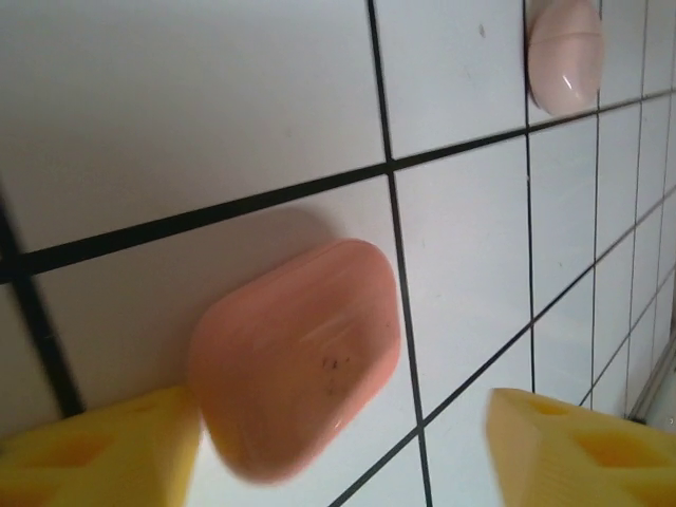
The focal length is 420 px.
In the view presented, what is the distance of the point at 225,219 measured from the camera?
0.10 metres

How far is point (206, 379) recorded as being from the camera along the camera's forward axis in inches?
3.06

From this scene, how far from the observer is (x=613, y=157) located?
11.25 inches

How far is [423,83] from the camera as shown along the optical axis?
13.9 cm

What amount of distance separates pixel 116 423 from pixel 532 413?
0.07 meters

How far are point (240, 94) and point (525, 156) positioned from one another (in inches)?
5.90

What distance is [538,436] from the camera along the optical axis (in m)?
0.07

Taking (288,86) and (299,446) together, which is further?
(288,86)

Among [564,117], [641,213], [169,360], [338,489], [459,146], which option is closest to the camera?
[169,360]

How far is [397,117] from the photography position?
0.13m

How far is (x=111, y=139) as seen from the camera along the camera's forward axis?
0.08 m

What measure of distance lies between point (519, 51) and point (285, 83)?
0.13 metres

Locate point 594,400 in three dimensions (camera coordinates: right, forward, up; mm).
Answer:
(201, 322, -113)

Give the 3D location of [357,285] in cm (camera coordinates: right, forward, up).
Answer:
(0.5, 9.7, -0.7)

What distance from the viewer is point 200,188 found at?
0.09m

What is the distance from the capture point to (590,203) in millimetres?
265

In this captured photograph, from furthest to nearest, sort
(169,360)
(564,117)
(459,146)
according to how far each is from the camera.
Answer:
(564,117) > (459,146) > (169,360)

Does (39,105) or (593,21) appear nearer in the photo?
(39,105)

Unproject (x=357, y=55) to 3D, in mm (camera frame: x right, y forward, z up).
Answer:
(6, 118, 57)

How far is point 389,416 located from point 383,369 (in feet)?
0.18

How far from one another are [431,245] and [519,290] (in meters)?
0.08

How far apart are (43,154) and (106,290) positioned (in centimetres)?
2.7

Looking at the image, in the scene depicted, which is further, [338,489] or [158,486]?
[338,489]
